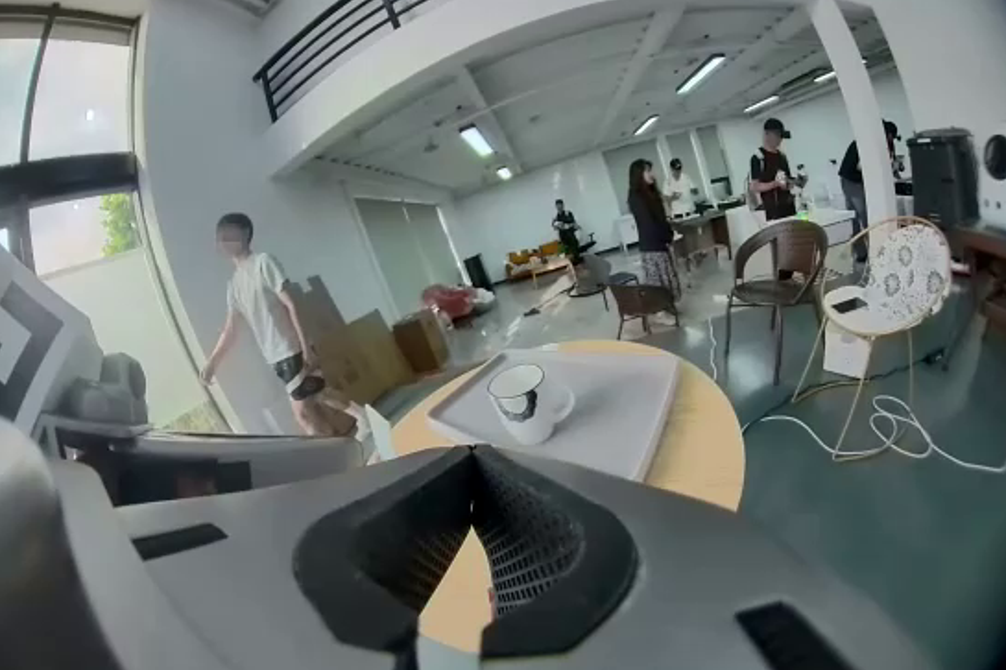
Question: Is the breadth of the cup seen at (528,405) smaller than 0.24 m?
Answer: Yes.

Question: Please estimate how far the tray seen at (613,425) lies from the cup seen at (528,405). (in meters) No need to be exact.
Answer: 0.12 m.

